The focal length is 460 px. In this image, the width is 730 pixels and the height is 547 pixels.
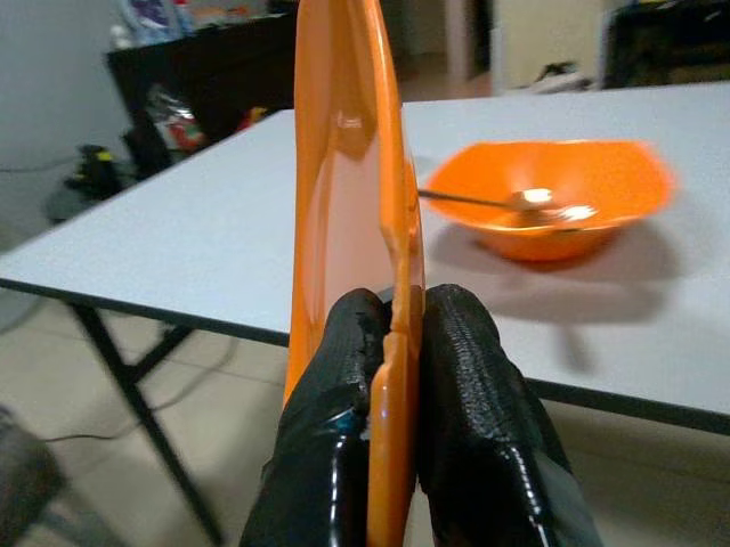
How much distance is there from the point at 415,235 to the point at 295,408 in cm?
3.4

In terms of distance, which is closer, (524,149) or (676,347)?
(676,347)

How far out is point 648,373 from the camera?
0.848 ft

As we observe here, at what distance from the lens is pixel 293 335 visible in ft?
0.70

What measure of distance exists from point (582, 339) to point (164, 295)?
13.54 inches

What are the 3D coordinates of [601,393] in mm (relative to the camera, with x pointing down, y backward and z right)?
(70, -256, 131)

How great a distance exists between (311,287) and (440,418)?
141 millimetres

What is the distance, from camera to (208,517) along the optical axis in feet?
2.72

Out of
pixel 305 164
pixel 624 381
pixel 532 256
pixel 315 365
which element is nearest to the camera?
pixel 315 365

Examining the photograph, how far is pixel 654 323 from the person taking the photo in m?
0.29

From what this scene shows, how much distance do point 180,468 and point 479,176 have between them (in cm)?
68.6

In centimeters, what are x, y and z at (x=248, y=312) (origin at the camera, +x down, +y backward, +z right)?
(3.6, -37.0, -9.3)

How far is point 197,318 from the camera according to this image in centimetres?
38.1

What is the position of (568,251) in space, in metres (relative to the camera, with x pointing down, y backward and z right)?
(-0.012, -0.346, 0.152)

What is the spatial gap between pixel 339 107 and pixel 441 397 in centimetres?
12.1

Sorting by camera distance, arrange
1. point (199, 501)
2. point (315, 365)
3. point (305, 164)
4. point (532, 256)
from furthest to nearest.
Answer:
point (199, 501), point (532, 256), point (305, 164), point (315, 365)

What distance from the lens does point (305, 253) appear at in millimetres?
203

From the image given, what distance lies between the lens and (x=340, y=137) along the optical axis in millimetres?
166

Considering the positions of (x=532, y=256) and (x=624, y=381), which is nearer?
(x=624, y=381)

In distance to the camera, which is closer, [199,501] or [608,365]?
[608,365]

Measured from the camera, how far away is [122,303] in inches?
16.86

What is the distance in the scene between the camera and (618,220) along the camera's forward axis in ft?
1.01

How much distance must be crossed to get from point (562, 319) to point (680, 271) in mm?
97
